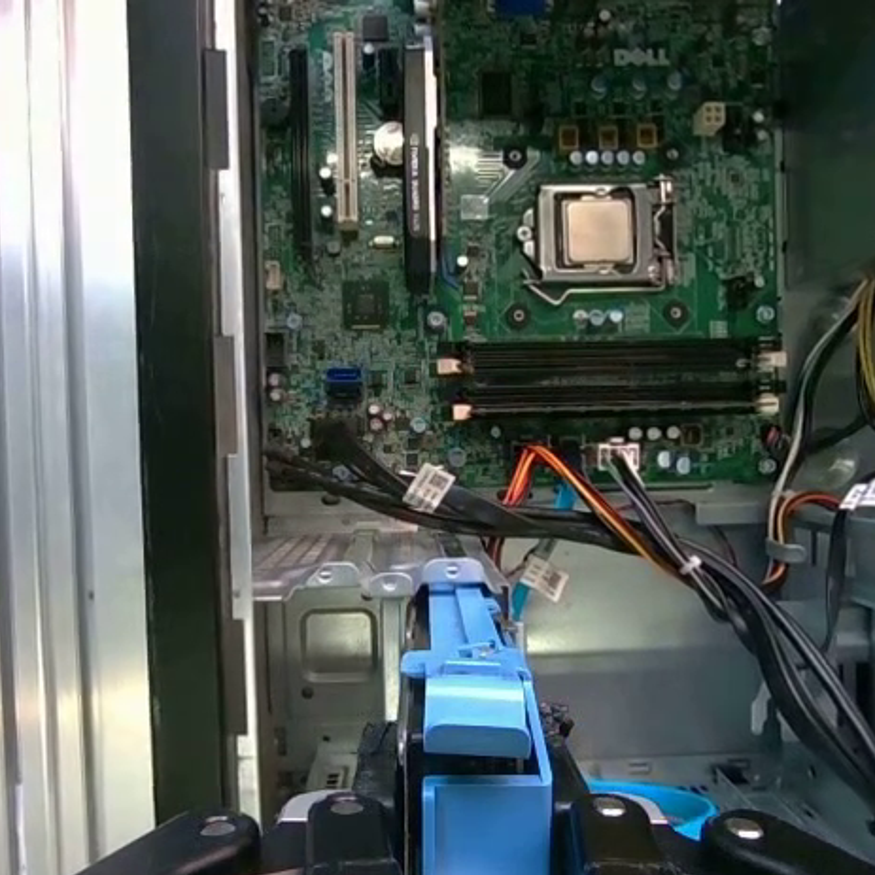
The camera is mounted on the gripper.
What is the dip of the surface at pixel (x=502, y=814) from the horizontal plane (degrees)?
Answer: 8
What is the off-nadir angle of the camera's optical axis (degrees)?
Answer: 3
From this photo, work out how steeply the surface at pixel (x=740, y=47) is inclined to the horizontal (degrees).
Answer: 1
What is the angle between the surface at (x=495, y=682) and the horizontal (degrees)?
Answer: 89
